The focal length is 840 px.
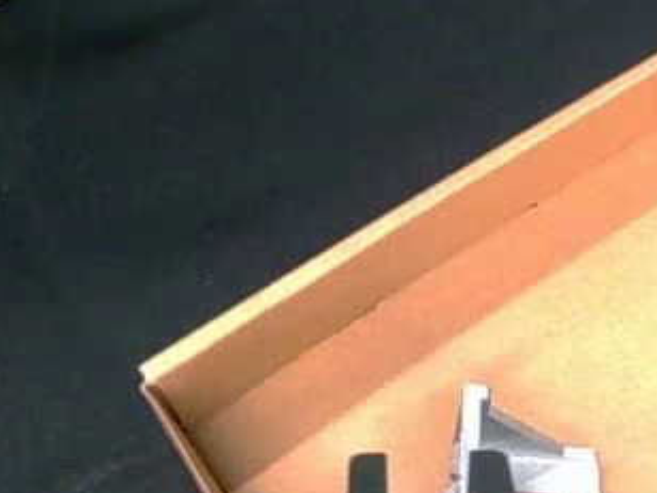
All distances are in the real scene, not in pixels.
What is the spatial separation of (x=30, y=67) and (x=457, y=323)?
178 millimetres

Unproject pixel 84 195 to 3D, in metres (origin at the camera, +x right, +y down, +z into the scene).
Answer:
(-0.080, -0.017, 0.279)

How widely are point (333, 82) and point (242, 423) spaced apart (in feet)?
0.413

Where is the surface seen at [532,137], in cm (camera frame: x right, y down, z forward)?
(5.9, -3.2, 23.9)

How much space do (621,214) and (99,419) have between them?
0.173 m

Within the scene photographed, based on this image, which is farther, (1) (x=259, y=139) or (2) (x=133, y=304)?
(1) (x=259, y=139)

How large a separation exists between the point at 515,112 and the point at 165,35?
5.18 inches

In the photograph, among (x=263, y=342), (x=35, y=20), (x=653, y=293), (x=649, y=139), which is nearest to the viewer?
(x=263, y=342)

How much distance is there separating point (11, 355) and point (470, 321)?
0.136 m

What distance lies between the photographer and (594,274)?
0.261 metres

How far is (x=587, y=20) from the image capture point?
1.019 feet

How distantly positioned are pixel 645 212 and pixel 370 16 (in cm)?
12.4

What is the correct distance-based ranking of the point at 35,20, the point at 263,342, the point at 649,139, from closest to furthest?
the point at 263,342
the point at 649,139
the point at 35,20

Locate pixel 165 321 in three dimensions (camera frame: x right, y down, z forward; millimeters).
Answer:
(-49, 22, 259)

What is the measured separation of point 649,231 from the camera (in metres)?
0.267

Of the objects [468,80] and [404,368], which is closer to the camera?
[404,368]

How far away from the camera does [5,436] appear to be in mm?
243

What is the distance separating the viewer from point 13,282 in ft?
0.869

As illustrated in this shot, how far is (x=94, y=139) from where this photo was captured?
289 millimetres

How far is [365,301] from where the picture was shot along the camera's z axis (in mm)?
250

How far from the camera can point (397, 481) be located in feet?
0.768

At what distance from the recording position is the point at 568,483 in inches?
8.50

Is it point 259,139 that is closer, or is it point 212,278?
point 212,278
